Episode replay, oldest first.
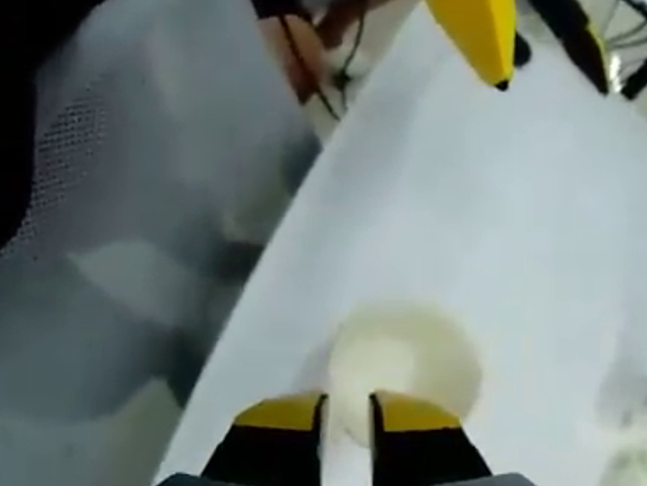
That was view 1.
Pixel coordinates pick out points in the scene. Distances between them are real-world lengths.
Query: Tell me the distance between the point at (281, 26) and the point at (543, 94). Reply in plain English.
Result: The 3D distance between the point at (281, 26) and the point at (543, 94) comes to 43.0 cm.
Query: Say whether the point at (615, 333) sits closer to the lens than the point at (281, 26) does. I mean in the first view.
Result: yes
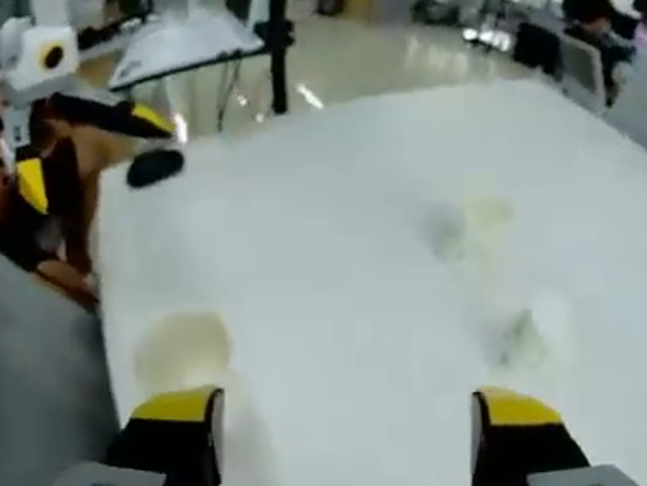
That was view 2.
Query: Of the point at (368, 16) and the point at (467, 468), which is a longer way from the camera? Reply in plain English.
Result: Of the point at (368, 16) and the point at (467, 468), the more distant from the viewpoint is the point at (368, 16).
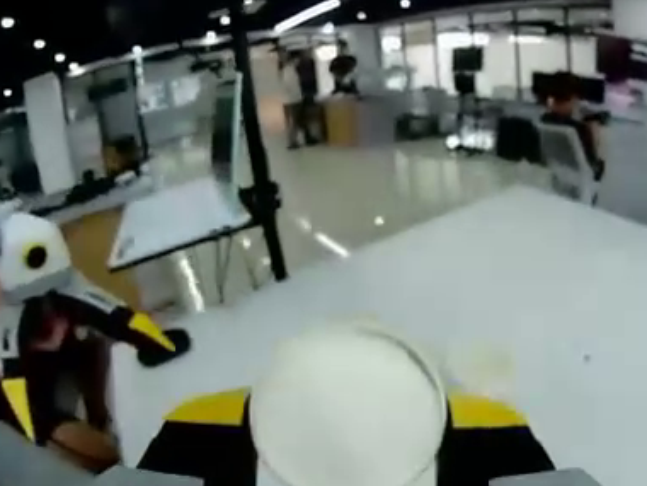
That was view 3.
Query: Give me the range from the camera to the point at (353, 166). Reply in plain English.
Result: The point at (353, 166) sits 458.2 cm from the camera.
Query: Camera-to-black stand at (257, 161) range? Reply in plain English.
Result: Along the camera's viewing axis, the black stand at (257, 161) is 74.1 cm out.
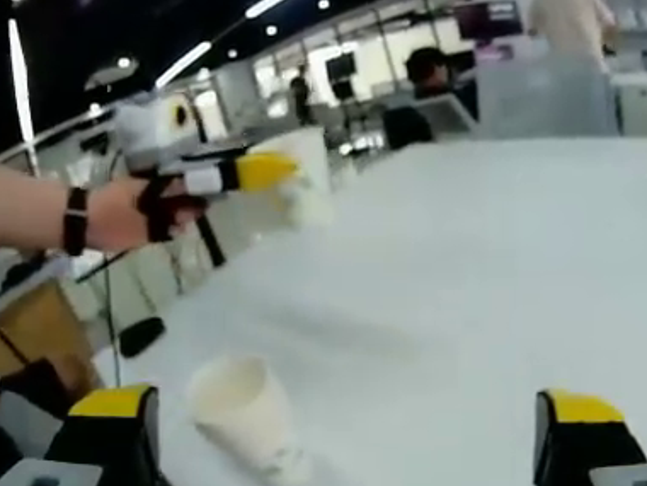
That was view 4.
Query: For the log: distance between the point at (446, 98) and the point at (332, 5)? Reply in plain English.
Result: The actual distance between the point at (446, 98) and the point at (332, 5) is close to 435.1 cm.
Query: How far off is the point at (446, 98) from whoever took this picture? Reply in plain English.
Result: The distance from the camera to the point at (446, 98) is 201.2 cm.
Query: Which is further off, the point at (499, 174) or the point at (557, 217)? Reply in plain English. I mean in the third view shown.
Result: Comparing how far the point at (499, 174) and the point at (557, 217) are from the camera, the farther is the point at (499, 174).
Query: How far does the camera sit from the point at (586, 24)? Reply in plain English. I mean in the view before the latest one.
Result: The range from the camera to the point at (586, 24) is 343.9 cm.
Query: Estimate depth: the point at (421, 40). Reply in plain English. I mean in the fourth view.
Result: The distance from the camera to the point at (421, 40) is 494.8 cm.
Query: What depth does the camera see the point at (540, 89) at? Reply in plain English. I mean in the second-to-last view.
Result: As far as I can tell, the point at (540, 89) is 390.9 cm from the camera.
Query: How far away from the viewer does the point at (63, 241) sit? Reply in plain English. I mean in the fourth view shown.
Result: In camera coordinates, the point at (63, 241) has a depth of 29.2 cm.
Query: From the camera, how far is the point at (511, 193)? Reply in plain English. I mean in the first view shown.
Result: The point at (511, 193) appears at a camera distance of 28.7 cm.
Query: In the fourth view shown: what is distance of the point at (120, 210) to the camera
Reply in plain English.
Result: Relative to the camera, the point at (120, 210) sits at a depth of 31.6 cm.
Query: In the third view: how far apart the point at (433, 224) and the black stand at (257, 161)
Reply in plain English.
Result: The vector from the point at (433, 224) to the black stand at (257, 161) has a length of 44.9 cm.
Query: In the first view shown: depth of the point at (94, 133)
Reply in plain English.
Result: Looking through the camera, the point at (94, 133) is about 16.4 cm away.
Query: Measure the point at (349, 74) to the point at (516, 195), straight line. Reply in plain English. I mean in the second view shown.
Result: In the real scene, the point at (349, 74) and the point at (516, 195) are separated by 298.2 cm, point to point.
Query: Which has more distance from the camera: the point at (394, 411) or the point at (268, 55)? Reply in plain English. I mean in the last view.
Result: Of the point at (268, 55) and the point at (394, 411), the one sitting further away is the point at (268, 55).
